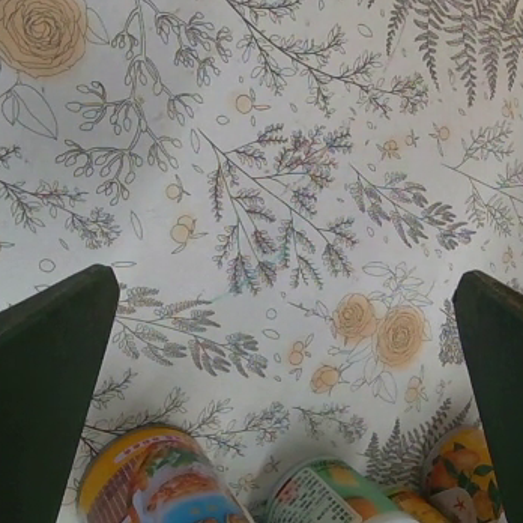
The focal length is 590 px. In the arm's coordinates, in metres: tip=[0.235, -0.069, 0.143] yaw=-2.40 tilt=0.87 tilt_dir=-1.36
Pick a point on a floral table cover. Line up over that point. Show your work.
Floral table cover: pixel (235, 72)
Going straight down, the gripper lands at: (130, 211)
Error right in the image ~ 0.052 m
Error up in the image ~ 0.063 m
Image right, in the arm's axes = (cos(yaw), sin(yaw)) = (cos(-2.40), sin(-2.40)) = (-0.737, -0.675)
Image up, in the arm's axes = (-sin(yaw), cos(yaw)) = (0.675, -0.737)
Move = error right * image right + error up * image up = 0.052 * (-0.737, -0.675) + 0.063 * (0.675, -0.737) = (0.004, -0.082) m
New position = tip + move = (0.235, -0.069) + (0.004, -0.082) = (0.239, -0.151) m
Length of the move = sqrt(0.004**2 + (-0.082)**2) = 0.082 m
Already lined up (within 0.02 m)? 0.082 >= 0.02, so no
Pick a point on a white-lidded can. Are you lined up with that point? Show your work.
White-lidded can: pixel (328, 516)
Going straight down, the gripper lands at: (130, 211)
Error right in the image ~ 0.083 m
Error up in the image ~ -0.158 m
Image right, in the arm's axes = (cos(yaw), sin(yaw)) = (cos(-2.40), sin(-2.40)) = (-0.737, -0.675)
Image up, in the arm's axes = (-sin(yaw), cos(yaw)) = (0.675, -0.737)
Move = error right * image right + error up * image up = 0.083 * (-0.737, -0.675) + (-0.158) * (0.675, -0.737) = (-0.168, 0.060) m
New position = tip + move = (0.235, -0.069) + (-0.168, 0.060) = (0.067, -0.009) m
Length of the move = sqrt((-0.168)**2 + 0.060**2) = 0.178 m
Lined up (within 0.02 m)? 0.178 >= 0.02, so no
